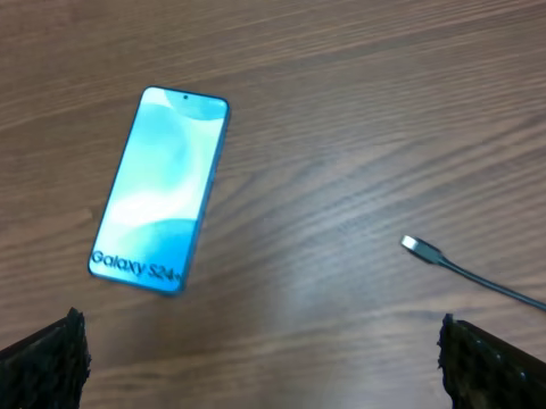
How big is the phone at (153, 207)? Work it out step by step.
Actual size ~ 15.4 cm
Edge pixels: (133, 284), (185, 93)
Size in the image = sqrt((185 - 133)**2 + (284 - 93)**2) = 198 px
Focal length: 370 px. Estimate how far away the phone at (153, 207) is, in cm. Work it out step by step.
Distance = focal length * actual size / size in the image = 370 * 15.4 / 198 = 28.8 cm
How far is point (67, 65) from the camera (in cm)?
32.0
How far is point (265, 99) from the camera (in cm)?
30.4
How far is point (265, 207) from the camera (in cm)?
28.5
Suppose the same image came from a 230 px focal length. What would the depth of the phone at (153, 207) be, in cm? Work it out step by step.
Distance = focal length * actual size / size in the image = 230 * 15.4 / 198 = 17.9 cm
